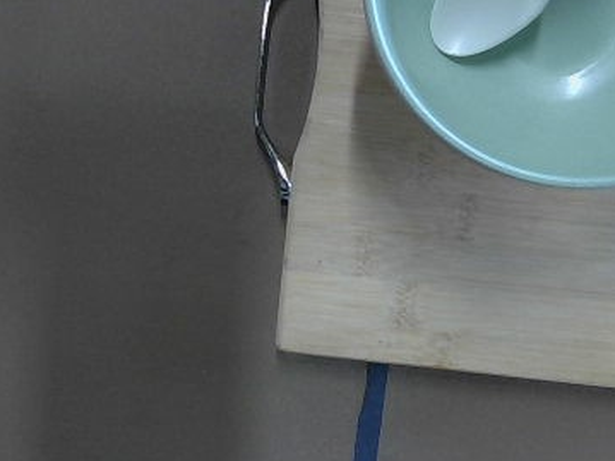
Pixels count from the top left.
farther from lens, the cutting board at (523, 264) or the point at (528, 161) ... the cutting board at (523, 264)
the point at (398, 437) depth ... 33.7 cm
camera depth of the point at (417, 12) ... 27.6 cm
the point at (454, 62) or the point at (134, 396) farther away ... the point at (134, 396)
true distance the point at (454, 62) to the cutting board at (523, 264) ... 8.9 cm
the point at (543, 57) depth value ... 29.0 cm
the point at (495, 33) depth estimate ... 27.9 cm
